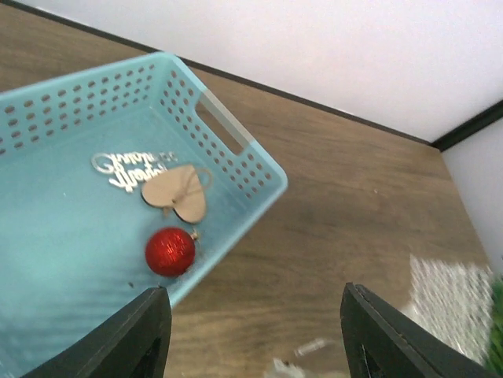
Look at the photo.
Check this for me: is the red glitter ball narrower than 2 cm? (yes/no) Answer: no
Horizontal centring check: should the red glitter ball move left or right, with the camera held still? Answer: right
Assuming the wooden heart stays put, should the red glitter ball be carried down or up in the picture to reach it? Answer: up
